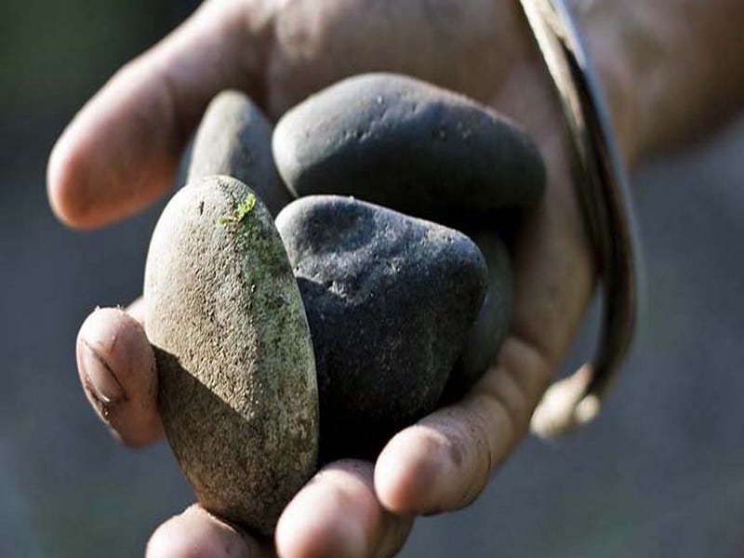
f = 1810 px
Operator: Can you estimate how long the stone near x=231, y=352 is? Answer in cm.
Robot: About 8.2 centimetres
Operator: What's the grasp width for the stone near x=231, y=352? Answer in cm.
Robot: About 3.5 centimetres
